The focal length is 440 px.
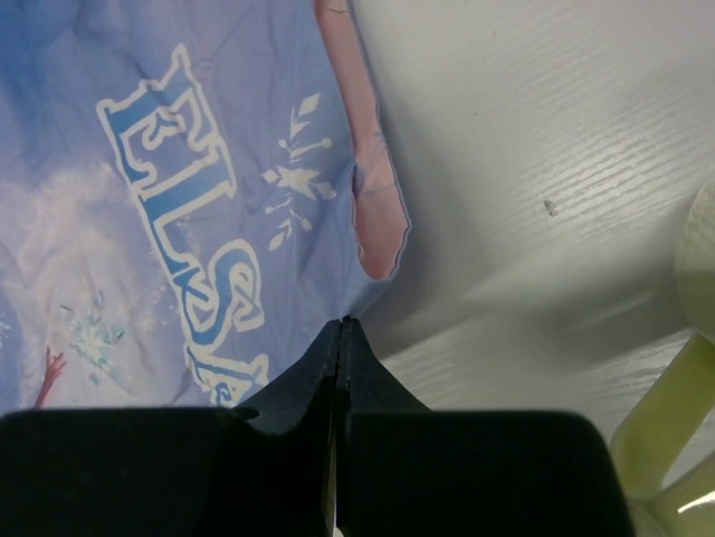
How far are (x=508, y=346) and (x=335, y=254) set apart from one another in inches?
3.25

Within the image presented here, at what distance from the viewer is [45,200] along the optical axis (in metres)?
0.306

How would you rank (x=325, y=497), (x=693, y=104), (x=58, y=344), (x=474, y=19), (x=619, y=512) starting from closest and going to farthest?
(x=619, y=512)
(x=325, y=497)
(x=693, y=104)
(x=474, y=19)
(x=58, y=344)

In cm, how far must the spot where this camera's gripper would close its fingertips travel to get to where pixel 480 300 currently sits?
6.7

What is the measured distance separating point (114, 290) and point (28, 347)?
0.340 ft

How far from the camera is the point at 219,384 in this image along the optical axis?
24.2 centimetres

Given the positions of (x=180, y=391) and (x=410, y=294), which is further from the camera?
(x=180, y=391)

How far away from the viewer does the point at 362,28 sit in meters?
0.200

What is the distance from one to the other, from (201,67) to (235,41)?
2.5cm

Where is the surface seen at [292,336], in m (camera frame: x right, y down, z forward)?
(-0.032, 0.031, 0.212)

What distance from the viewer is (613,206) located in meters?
0.165

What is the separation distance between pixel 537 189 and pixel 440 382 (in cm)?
9.1

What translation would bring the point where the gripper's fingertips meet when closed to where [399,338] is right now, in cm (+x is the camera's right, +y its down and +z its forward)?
(2.3, 1.1, 5.3)

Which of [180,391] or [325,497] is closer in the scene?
[325,497]

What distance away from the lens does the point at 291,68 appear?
0.700ft

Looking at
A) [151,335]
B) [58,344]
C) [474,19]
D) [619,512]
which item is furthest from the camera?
[58,344]

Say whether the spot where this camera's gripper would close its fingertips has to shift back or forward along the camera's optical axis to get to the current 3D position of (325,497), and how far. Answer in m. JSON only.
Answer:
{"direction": "back", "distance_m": 0.089}

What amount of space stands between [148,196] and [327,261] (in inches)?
5.26

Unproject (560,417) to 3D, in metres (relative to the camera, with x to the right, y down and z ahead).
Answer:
(0.016, 0.011, 0.034)

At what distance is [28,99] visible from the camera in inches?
11.96

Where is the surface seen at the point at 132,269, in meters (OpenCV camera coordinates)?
(-0.142, -0.002, 0.274)

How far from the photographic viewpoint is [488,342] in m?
0.185

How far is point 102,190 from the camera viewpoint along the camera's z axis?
11.02 inches

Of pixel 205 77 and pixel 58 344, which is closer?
pixel 205 77

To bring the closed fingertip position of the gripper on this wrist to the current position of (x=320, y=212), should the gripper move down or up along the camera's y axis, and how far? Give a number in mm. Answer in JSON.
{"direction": "up", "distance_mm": 46}

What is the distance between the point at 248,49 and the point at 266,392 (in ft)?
0.657

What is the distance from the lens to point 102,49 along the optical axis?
0.894 feet
